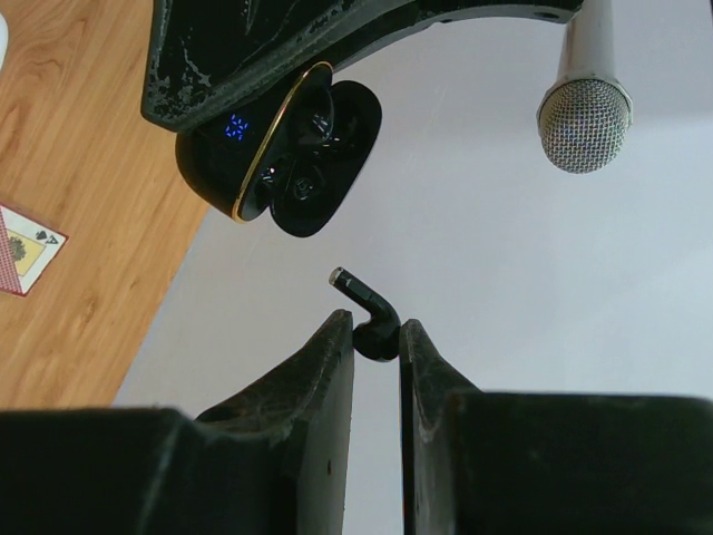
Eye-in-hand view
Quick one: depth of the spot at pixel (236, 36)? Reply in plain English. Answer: It's roughly 12.0 centimeters from the lens.
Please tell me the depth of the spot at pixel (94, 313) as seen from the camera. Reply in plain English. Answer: I'd say 59.2 centimeters.
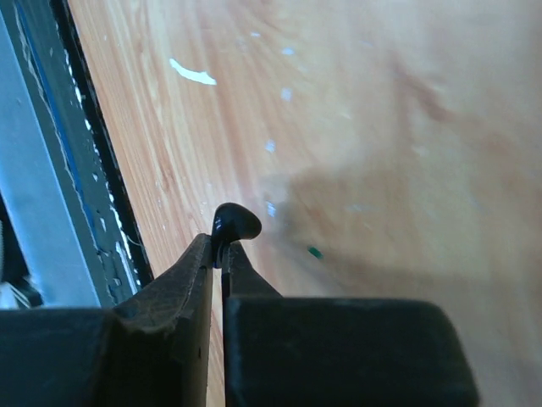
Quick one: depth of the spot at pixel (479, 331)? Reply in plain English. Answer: It's roughly 10.8 centimeters from the lens.
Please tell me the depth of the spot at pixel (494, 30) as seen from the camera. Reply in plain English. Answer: I'd say 8.5 centimeters.
